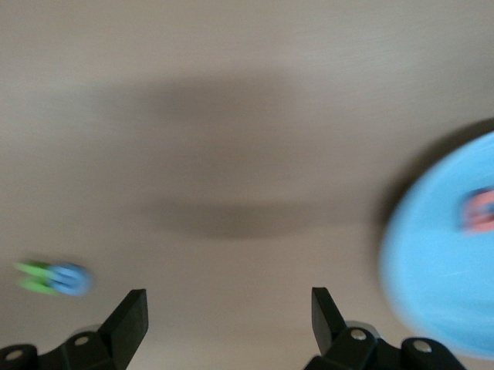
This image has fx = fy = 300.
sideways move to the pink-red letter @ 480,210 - 7 in right
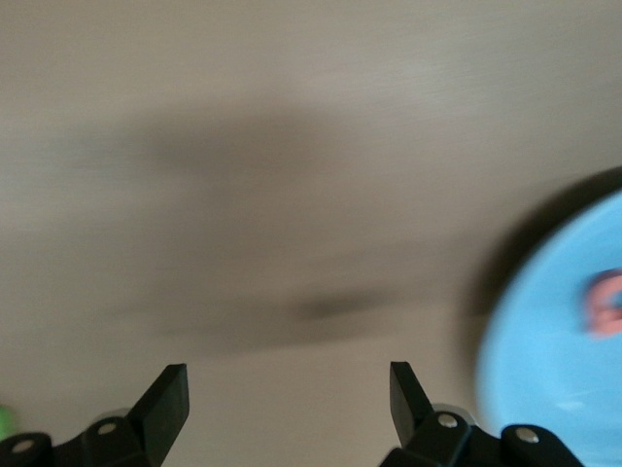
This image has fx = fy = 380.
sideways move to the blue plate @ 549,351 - 6 in right
